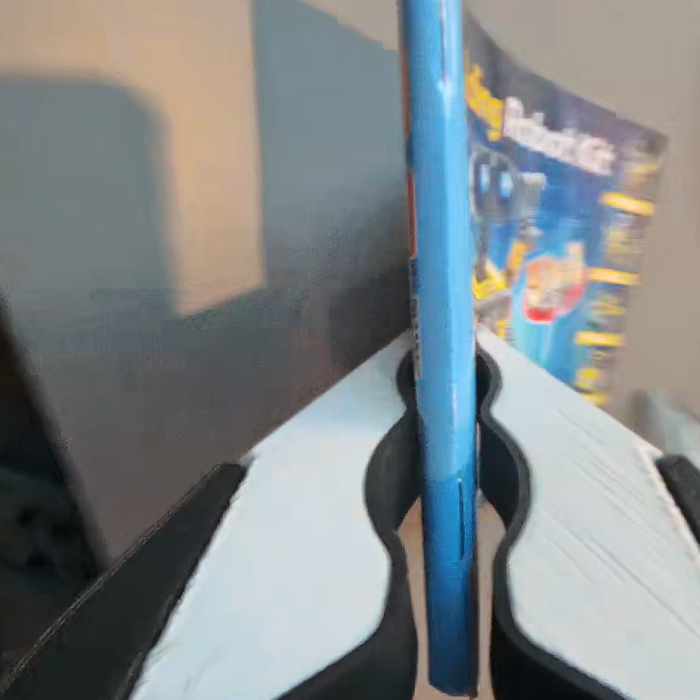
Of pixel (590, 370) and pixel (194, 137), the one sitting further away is pixel (590, 370).
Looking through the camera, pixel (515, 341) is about 19.8 centimetres away.
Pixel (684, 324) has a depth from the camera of 26.1 centimetres.
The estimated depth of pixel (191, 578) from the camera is 8.0 centimetres.
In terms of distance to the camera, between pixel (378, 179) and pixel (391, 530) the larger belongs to pixel (378, 179).
